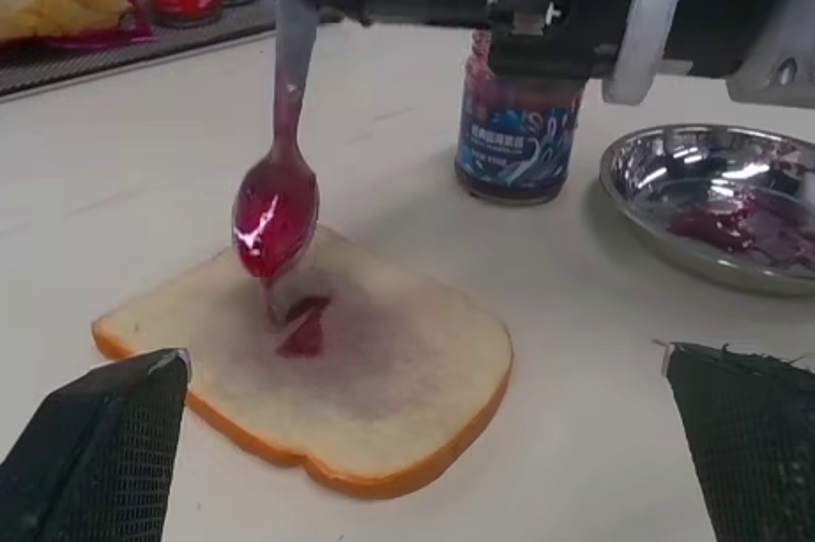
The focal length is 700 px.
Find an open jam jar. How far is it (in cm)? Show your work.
Position in the image: (520, 129)
Edge pixels: (460, 111), (573, 133)
Size in pixels = sqrt((573 - 460)^2 + (133 - 111)^2) = 115 px
True size: about 5.5 cm
Distance = focal length * true size / size in pixels = 700 * 5.5 / 115 = 33.5 cm
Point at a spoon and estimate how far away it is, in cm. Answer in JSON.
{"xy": [281, 149], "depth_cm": 22.3}
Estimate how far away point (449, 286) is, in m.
0.28
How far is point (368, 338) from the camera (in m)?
0.26
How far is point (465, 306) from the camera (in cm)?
27.1
